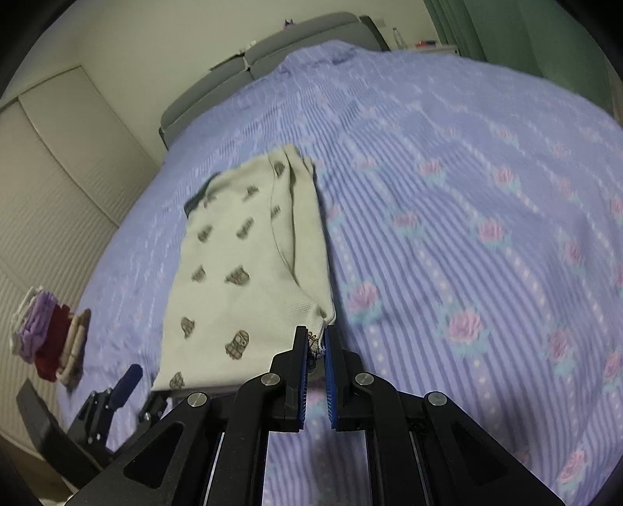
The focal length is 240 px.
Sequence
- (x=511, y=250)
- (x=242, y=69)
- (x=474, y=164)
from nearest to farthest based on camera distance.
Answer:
(x=511, y=250), (x=474, y=164), (x=242, y=69)

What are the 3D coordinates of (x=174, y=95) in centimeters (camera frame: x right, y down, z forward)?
(-124.0, -152.4, 144.5)

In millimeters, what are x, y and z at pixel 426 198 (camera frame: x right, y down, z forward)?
(87, -53, 166)

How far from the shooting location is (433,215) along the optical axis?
6.13 inches

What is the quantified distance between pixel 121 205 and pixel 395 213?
2181 millimetres

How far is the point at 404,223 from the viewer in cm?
16.3

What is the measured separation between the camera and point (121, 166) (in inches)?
59.15

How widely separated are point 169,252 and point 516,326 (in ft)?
1.305

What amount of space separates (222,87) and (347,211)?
1.816 m

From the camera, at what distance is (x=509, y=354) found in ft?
0.289

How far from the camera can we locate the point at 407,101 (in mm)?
260

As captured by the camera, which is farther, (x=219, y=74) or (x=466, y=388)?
(x=219, y=74)

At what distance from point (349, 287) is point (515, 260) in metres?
0.112

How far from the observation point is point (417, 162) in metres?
0.189

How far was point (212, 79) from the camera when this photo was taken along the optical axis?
1.274m

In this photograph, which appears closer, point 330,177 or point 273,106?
point 330,177

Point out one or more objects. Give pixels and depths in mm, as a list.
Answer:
- beige garment (241, 264): 188 mm
- lilac striped bedspread (448, 218): 148 mm

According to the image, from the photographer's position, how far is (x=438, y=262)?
0.445 ft
